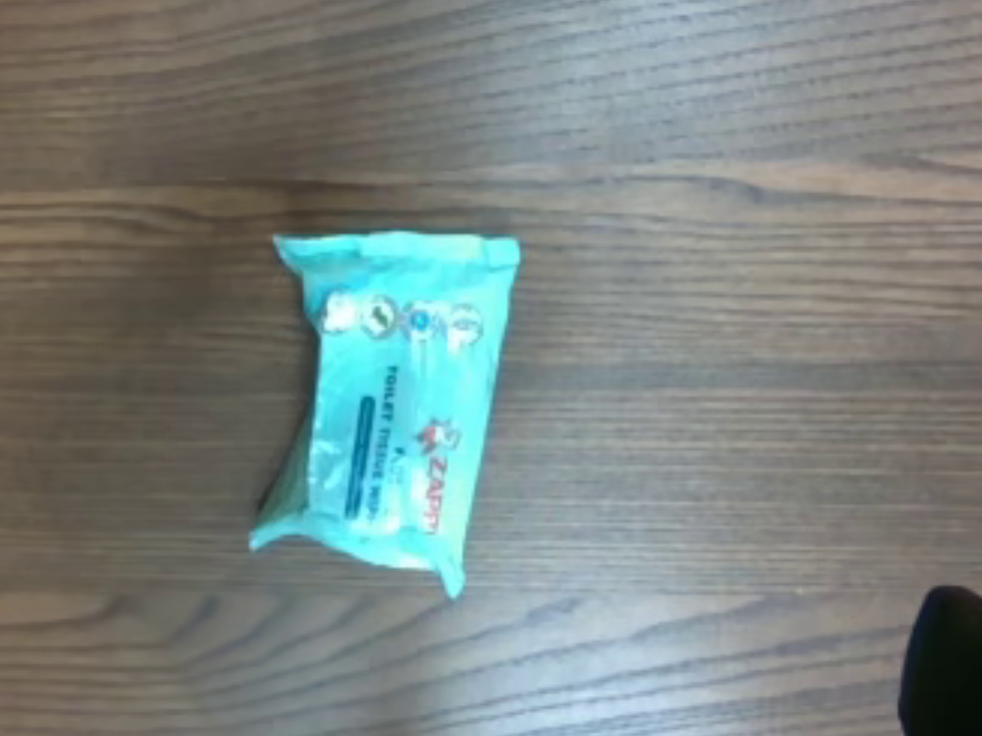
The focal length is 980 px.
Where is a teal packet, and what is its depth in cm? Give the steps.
Pixel: (406, 292)
Opposite edges: (370, 558), (399, 232)
Size in pixels = √((399 - 370)² + (558 - 232)²) = 327 px
True size ≈ 11.7 cm
Distance = focal length × true size / size in pixels = 980 × 11.7 / 327 = 35.1 cm
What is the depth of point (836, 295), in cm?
34.4
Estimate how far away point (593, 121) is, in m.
0.340
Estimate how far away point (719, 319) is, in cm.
34.9
